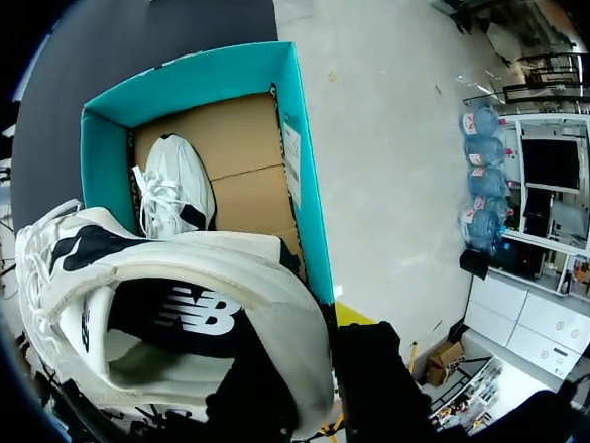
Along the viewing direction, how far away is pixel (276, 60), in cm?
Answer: 21.6
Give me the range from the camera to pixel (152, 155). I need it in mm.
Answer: 252
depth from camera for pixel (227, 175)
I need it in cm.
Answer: 33.8
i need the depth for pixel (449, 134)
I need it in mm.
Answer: 1363
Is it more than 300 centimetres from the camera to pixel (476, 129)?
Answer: no
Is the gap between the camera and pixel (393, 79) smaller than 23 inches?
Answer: no
